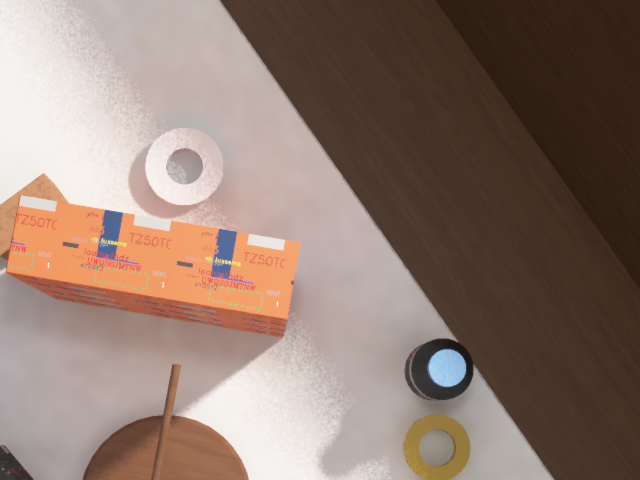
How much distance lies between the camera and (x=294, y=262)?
1.214 meters

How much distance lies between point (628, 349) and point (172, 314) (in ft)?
3.444

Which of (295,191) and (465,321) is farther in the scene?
(465,321)

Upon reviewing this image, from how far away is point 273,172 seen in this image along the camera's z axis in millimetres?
1513

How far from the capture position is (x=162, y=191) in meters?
1.489

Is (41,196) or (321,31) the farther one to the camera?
(321,31)

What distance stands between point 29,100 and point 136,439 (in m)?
0.312

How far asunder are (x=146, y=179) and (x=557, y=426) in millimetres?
968

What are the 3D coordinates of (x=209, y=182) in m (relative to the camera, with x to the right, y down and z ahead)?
(-0.096, -0.050, 1.491)

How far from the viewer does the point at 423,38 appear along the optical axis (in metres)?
2.347

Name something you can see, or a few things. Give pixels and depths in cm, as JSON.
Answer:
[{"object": "bottle", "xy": [439, 369], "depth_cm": 138.3}]

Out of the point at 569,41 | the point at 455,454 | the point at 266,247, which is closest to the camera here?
the point at 266,247

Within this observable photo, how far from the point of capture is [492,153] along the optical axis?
2.334 meters

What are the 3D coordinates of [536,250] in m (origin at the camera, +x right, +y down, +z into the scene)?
(0.292, 0.014, 2.323)

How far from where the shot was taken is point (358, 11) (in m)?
2.348

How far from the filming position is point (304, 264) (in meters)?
1.506

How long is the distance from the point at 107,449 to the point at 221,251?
32.9cm

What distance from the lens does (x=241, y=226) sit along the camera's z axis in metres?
1.507
